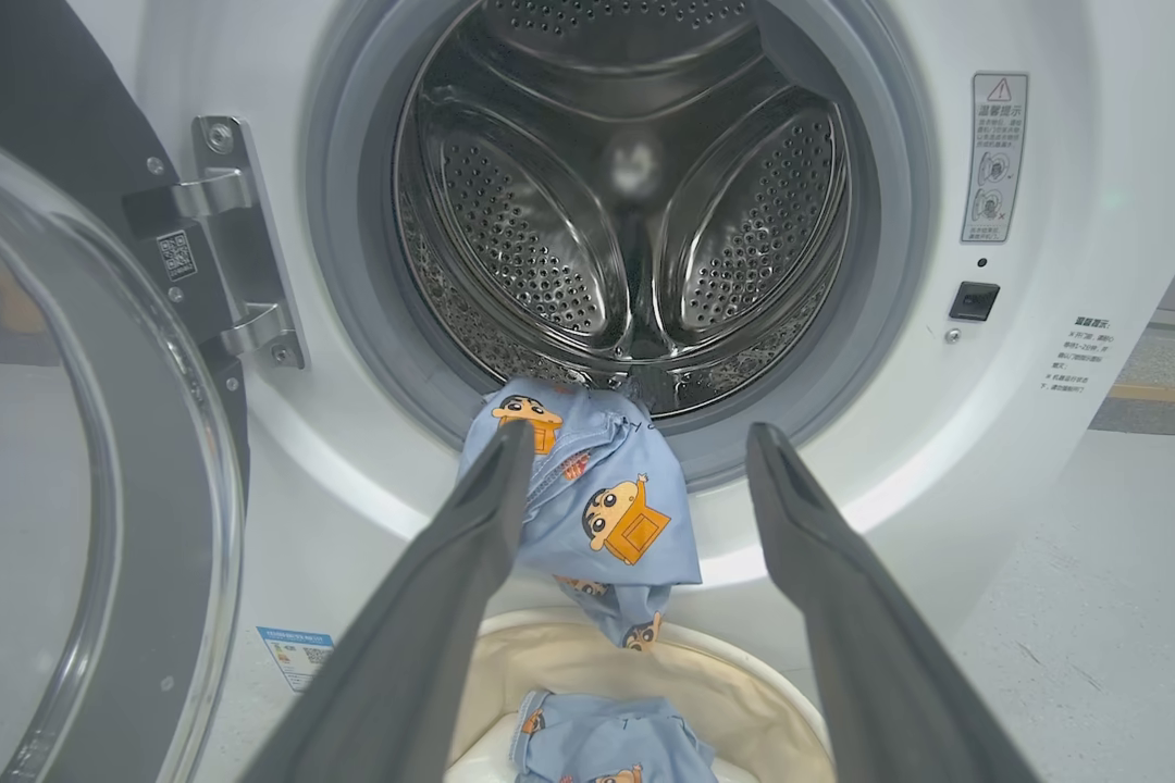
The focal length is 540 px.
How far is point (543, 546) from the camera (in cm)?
34.2
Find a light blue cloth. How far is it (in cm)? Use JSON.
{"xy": [609, 534], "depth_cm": 33.9}
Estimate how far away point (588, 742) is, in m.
0.373
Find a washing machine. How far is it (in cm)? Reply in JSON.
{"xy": [372, 137], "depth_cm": 25.7}
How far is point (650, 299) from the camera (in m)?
0.675
